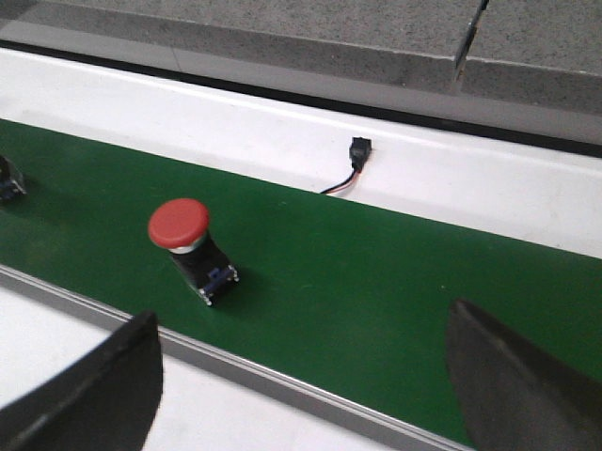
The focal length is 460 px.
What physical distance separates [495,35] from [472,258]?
24.1 centimetres

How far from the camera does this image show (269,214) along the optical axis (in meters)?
0.372

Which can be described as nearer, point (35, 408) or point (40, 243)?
point (35, 408)

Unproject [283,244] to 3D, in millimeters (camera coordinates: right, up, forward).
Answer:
(-11, -23, 352)

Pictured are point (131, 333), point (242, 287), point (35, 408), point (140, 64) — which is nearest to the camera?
point (35, 408)

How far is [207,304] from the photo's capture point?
32.8cm

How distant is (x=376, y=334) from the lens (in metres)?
0.298

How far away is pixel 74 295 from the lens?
0.353 metres

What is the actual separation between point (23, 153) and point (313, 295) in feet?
1.107

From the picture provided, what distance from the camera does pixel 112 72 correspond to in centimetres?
66.0

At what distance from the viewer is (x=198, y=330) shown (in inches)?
12.48

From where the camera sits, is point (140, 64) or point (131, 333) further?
point (140, 64)

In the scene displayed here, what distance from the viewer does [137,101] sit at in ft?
2.002

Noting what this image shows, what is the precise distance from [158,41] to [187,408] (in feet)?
1.421

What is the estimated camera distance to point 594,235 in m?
0.396

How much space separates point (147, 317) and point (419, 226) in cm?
26.6

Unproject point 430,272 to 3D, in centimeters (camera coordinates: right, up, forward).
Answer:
(9.1, -4.0, 32.0)

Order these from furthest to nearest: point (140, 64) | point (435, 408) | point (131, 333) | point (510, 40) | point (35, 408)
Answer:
point (140, 64) > point (510, 40) > point (435, 408) > point (131, 333) > point (35, 408)

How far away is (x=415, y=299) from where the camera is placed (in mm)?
310

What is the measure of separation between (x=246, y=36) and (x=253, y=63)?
4.3 cm

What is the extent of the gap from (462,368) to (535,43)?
16.26 inches

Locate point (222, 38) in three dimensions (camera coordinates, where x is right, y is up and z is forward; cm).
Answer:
(-8.5, 19.9, 52.5)

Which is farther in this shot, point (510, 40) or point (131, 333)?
point (510, 40)
